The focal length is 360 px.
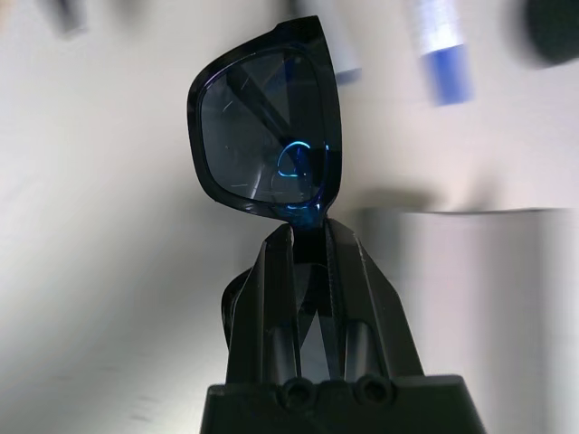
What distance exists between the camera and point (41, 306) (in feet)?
0.473

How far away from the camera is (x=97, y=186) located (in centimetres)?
15.3

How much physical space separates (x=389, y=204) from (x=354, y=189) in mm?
23

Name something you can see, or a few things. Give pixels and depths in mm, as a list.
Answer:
- sunglasses (267, 136): 125 mm

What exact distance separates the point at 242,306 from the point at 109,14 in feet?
0.489

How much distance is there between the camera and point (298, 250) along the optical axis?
0.127m

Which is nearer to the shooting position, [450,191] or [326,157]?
[326,157]

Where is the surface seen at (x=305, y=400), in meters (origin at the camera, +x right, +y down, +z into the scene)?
(0.004, 0.033, 0.063)

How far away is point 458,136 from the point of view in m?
0.212

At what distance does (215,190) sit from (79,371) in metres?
0.097

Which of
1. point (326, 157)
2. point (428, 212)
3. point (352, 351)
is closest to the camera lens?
point (352, 351)

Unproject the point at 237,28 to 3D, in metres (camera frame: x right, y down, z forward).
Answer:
(-0.023, -0.093, 0.175)

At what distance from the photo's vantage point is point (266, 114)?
0.124m

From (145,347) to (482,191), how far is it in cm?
20.5

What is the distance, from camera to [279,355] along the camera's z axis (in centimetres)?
7.9

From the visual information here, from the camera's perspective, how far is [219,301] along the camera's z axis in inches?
6.55

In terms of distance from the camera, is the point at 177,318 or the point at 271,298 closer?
the point at 271,298

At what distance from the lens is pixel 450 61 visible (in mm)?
213
